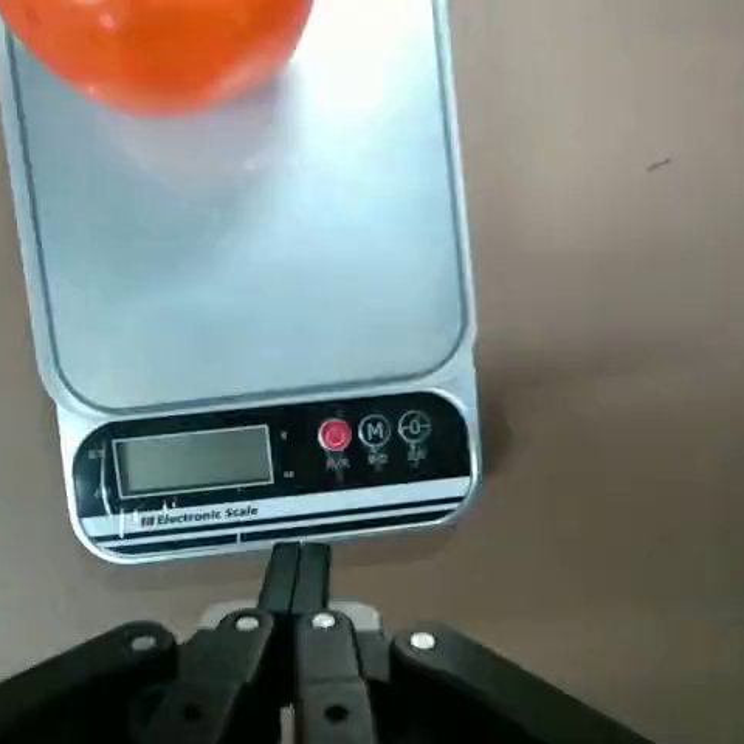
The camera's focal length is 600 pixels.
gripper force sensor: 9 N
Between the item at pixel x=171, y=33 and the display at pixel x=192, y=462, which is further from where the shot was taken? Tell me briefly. The display is deeper.
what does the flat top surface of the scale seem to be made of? shiny metal, maybe steel
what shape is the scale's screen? it's a rectangle.
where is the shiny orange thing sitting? it's on top of the electronic scale.
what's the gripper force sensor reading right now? the gripper force sensor reads 9 N.
